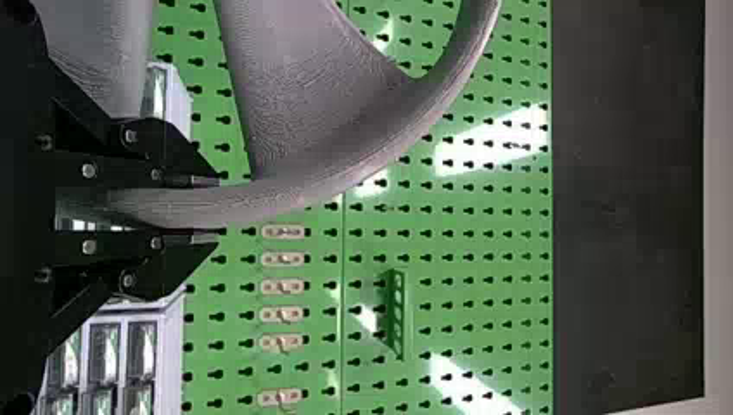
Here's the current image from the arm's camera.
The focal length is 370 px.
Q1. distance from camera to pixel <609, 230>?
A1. About 39.9 inches from the camera.

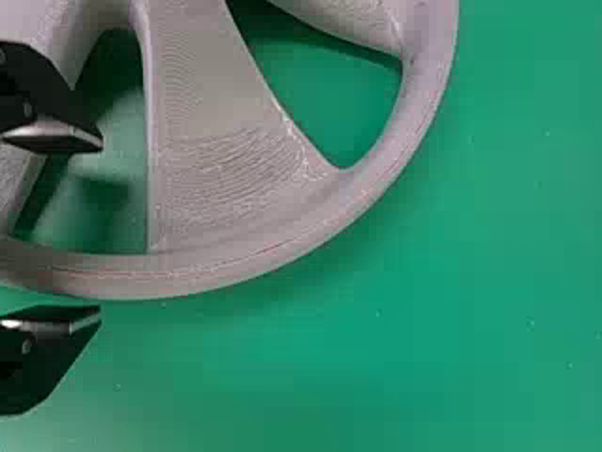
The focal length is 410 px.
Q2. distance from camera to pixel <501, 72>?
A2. About 10.1 inches from the camera.

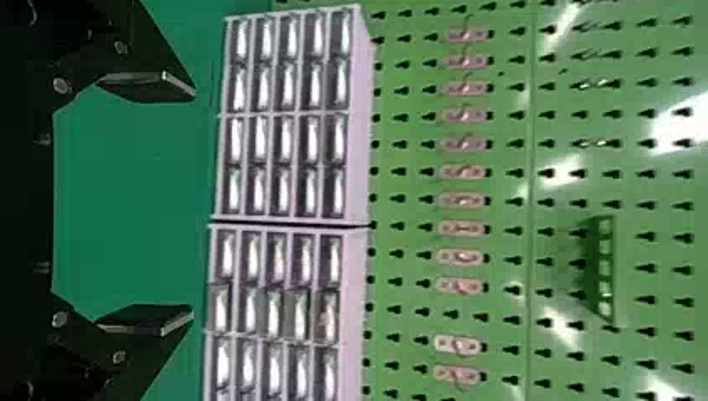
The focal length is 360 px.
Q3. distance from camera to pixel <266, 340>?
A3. About 18.6 inches from the camera.

